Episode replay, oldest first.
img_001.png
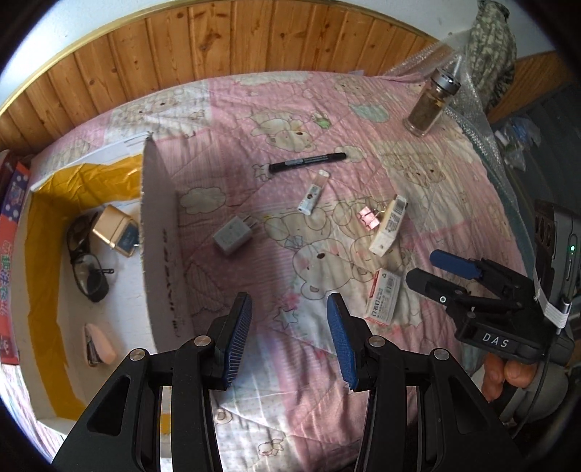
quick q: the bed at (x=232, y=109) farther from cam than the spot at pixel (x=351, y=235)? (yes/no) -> Yes
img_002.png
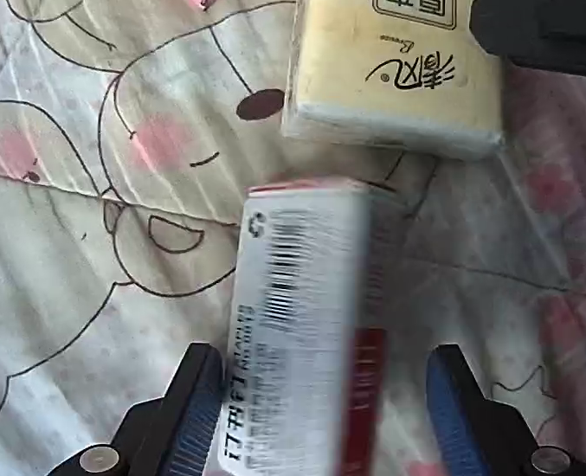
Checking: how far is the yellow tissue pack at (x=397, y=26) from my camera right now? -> About 119 millimetres
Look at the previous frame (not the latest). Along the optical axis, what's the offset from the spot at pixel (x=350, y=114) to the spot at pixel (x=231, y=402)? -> About -210 millimetres
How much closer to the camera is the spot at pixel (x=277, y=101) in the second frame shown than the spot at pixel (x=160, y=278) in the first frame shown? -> 24 millimetres
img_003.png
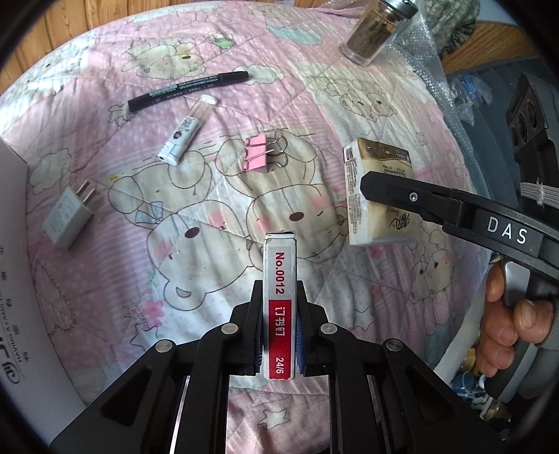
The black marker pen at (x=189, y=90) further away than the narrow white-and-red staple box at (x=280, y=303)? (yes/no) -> Yes
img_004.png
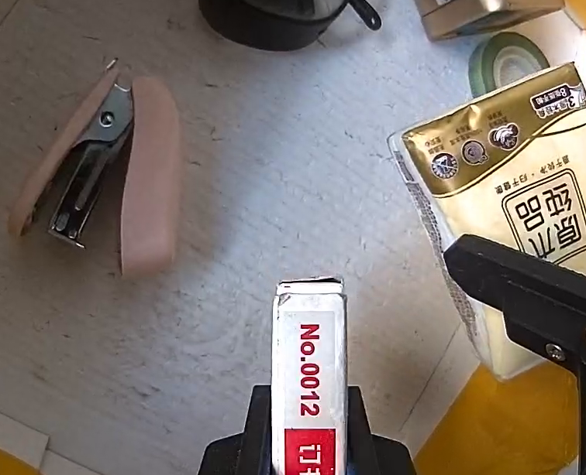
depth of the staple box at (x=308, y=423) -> About 85 millimetres
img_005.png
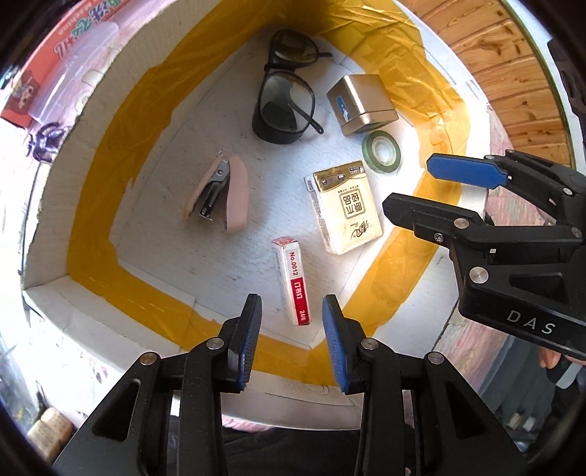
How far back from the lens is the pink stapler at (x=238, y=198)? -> About 166 millimetres
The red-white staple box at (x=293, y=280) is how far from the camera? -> About 169 millimetres
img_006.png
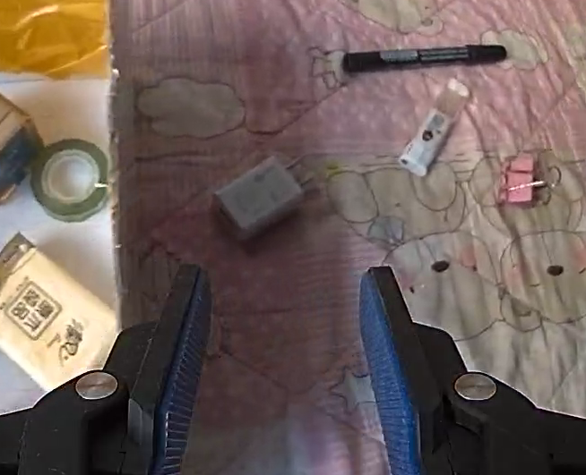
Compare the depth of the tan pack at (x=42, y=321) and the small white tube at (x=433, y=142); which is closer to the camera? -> The tan pack
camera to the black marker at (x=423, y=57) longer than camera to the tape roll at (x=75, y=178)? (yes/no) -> Yes
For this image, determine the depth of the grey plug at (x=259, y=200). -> About 298 millimetres
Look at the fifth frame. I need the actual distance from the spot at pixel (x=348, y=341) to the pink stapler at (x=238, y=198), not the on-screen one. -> About 128 millimetres
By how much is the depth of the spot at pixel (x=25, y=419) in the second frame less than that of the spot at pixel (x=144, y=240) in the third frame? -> 23 millimetres
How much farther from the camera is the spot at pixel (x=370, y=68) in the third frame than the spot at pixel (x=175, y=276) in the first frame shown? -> 97 millimetres
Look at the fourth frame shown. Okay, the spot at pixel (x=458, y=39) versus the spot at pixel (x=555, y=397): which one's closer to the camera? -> The spot at pixel (x=555, y=397)
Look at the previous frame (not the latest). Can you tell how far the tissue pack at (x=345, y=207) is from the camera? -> About 187 millimetres
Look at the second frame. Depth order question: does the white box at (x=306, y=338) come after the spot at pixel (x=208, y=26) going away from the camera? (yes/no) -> No
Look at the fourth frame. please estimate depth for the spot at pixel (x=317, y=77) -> About 167 millimetres
